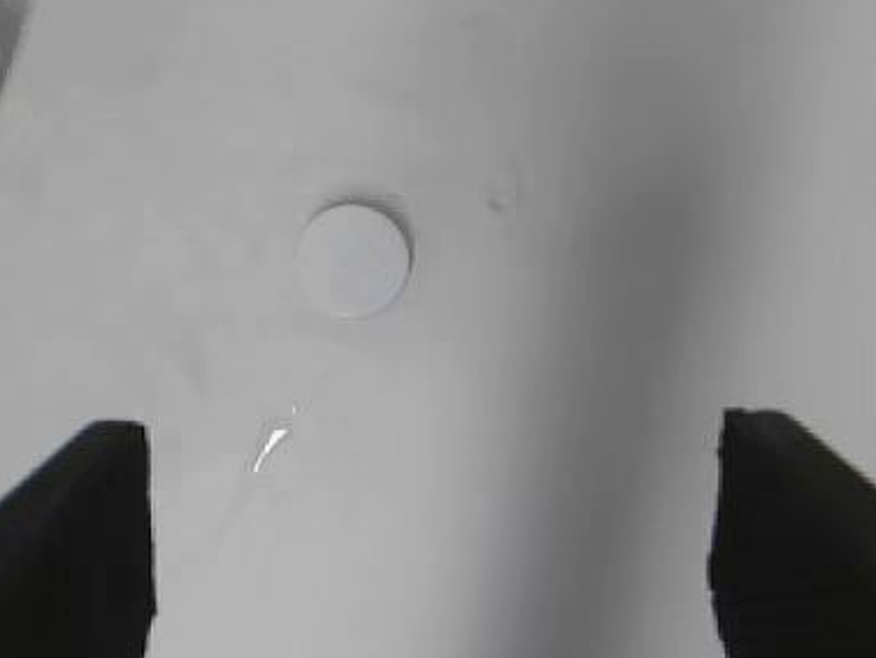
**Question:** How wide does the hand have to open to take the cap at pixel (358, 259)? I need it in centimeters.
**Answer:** ~4.1cm

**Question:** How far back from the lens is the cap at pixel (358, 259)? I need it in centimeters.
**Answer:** ~39.0cm

